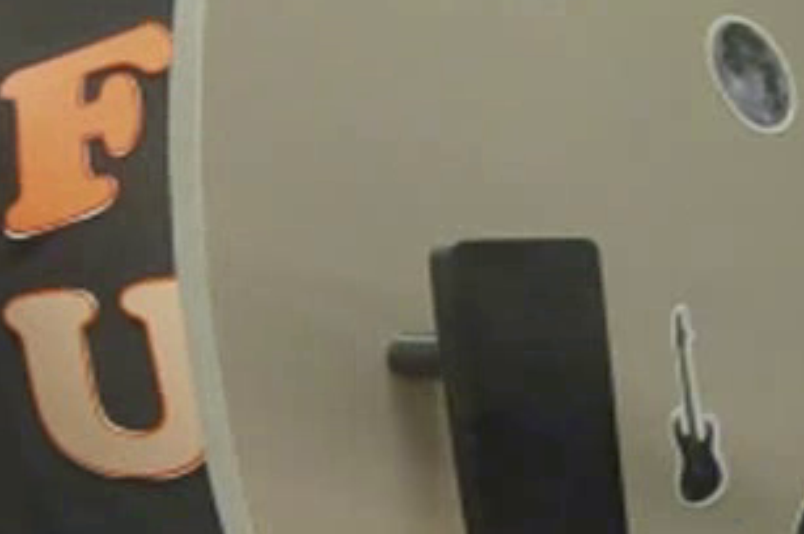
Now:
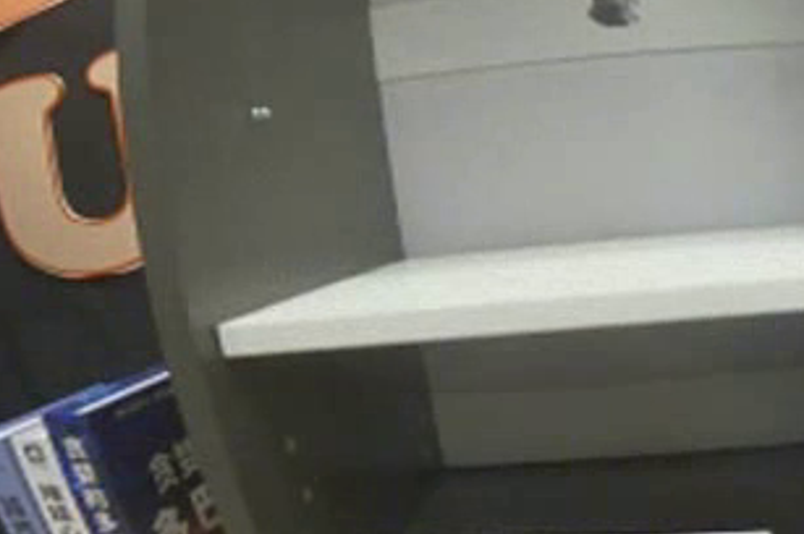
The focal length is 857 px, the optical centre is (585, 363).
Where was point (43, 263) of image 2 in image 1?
[85, 461]
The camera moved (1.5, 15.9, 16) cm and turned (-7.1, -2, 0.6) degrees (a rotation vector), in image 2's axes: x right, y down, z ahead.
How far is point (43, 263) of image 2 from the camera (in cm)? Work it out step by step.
Same point in image 1: (85, 461)
Lens distortion: too large to triangulate
Depth ≈ 87.6 cm
